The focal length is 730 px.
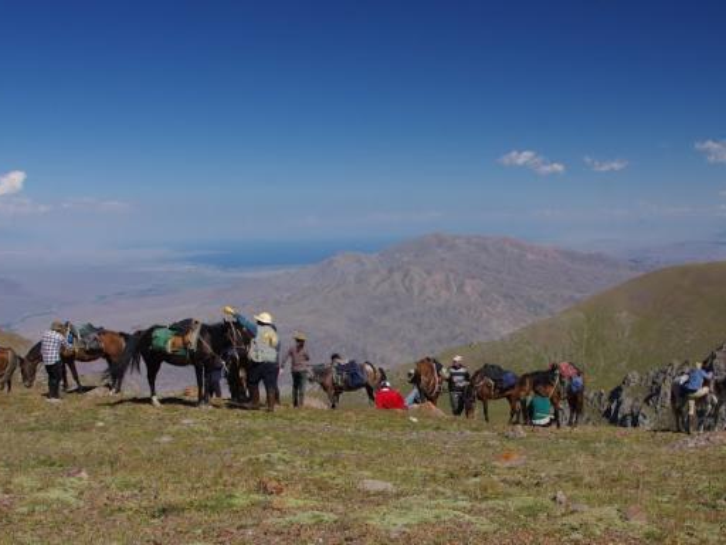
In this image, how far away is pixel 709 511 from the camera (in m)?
11.6

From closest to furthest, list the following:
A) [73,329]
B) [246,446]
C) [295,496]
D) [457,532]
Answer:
[457,532], [295,496], [246,446], [73,329]

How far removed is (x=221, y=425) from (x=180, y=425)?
3.55 ft

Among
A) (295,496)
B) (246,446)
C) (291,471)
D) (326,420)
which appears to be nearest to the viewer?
(295,496)

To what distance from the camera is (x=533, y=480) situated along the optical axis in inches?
559

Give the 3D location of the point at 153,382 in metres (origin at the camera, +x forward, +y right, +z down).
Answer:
(26.23, -7.15, 3.81)

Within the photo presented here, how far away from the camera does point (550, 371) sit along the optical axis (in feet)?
88.7

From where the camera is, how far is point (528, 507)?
463 inches

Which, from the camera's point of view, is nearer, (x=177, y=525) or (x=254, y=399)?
(x=177, y=525)

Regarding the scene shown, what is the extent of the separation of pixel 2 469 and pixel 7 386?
19.6 metres

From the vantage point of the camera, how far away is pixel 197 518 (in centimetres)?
1096

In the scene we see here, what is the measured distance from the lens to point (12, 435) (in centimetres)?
1913

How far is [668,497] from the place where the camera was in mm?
12723

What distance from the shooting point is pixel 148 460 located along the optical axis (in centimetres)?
1591

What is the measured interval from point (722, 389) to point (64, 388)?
1032 inches

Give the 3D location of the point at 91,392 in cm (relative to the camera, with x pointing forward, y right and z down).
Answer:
(2971, -1042, 466)

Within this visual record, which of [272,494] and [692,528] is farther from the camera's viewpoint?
[272,494]

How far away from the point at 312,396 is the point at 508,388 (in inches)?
403

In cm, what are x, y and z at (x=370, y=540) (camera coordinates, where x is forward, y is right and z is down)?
(973, 12, 356)

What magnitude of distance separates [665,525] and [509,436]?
11.2 meters

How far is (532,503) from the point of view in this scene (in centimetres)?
1206

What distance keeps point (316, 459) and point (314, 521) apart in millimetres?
5647

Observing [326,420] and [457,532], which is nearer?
[457,532]
